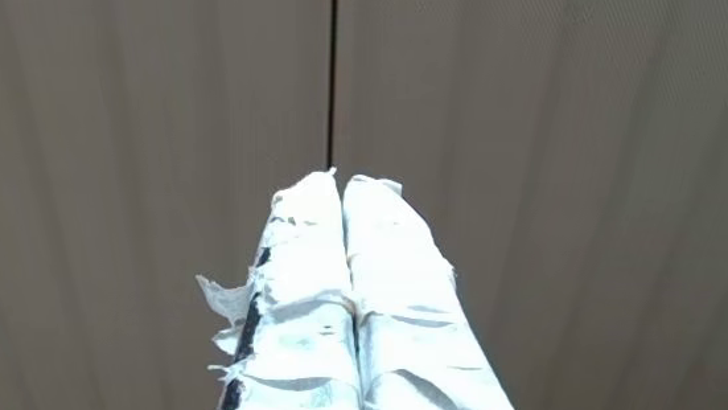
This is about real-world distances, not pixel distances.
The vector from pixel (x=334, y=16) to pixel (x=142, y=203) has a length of 5 inches.
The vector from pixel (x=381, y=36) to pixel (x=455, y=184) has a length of 4 inches.
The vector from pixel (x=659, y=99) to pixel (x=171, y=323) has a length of 11 inches.
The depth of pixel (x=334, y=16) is 15 inches.
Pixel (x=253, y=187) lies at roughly 17 inches from the camera.
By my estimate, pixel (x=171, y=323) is 19 inches from the camera.
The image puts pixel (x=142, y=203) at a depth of 17 inches.
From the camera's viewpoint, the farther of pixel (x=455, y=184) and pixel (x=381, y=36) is pixel (x=455, y=184).
